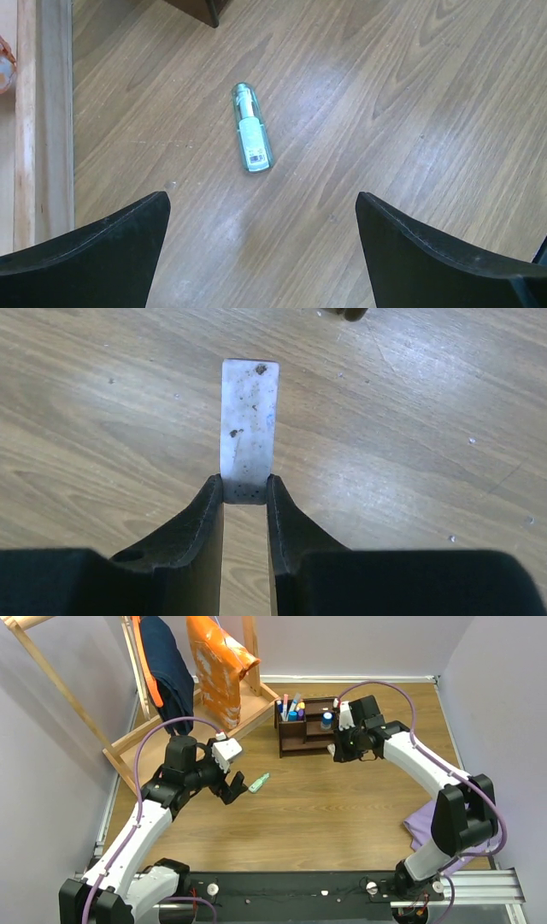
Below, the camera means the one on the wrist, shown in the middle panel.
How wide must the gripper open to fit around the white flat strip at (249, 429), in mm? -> Approx. 20 millimetres
